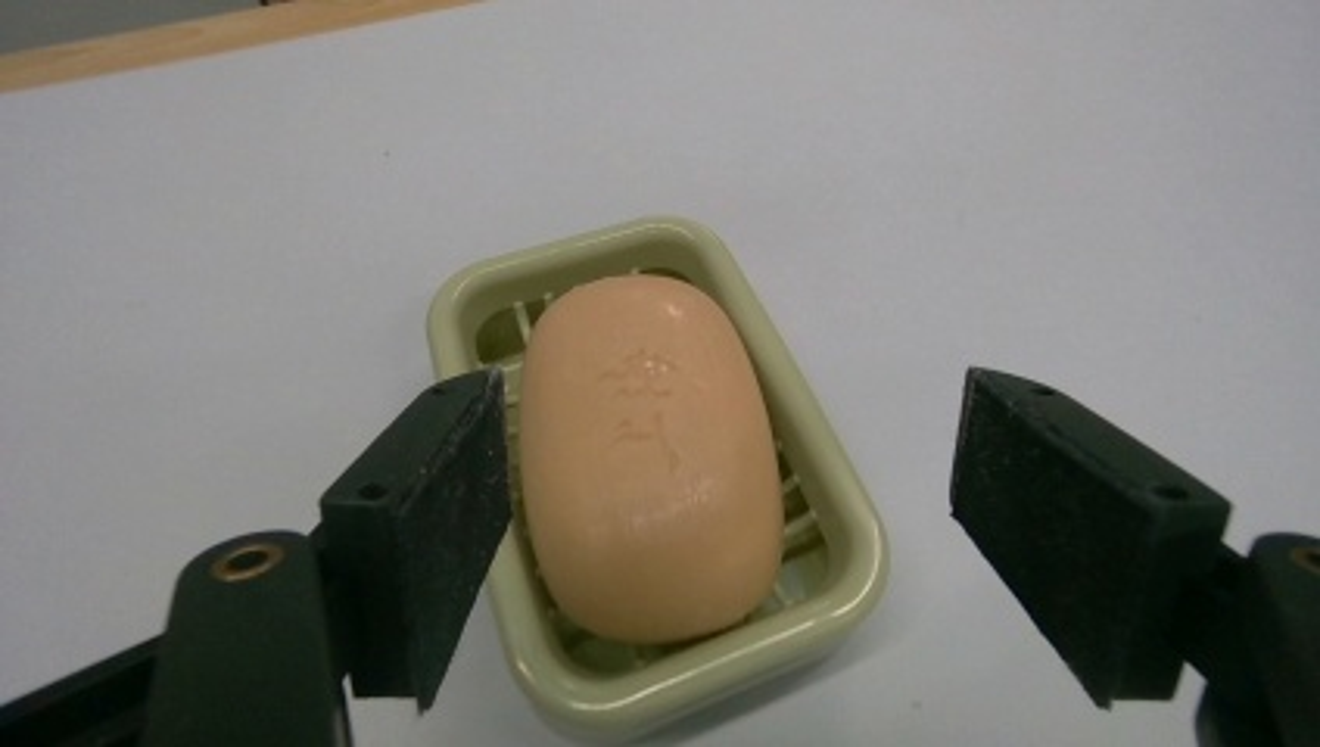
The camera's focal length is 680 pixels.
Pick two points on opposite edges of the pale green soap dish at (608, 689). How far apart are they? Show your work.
Actual size ≈ 12.1 cm
Opposite edges: (587, 234), (725, 696)
Apparent size = √((725 − 587)² + (696 − 234)²) = 482 px
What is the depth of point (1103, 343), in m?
0.211
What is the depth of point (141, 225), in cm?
23.2
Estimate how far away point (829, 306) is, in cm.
21.8
